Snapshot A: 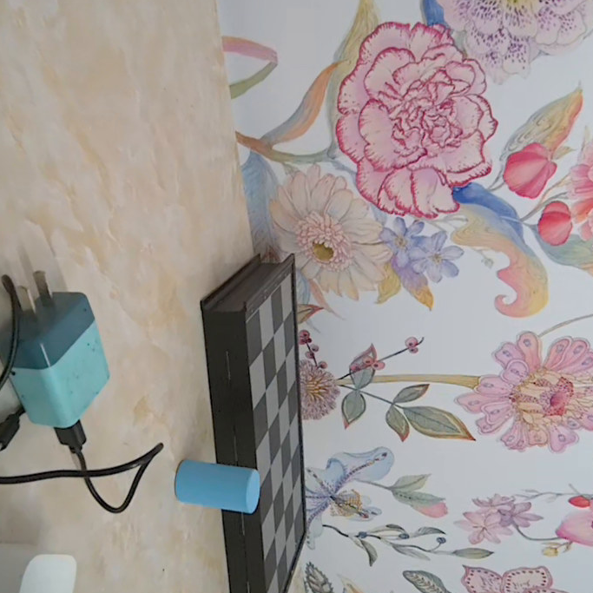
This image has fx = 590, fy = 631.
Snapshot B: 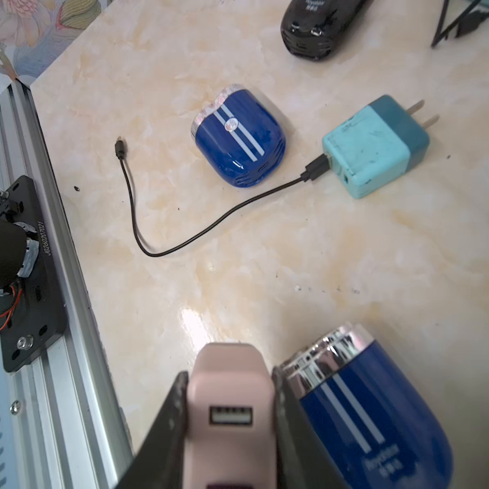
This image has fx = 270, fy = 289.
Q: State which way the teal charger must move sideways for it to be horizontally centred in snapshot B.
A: left
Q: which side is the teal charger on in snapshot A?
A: left
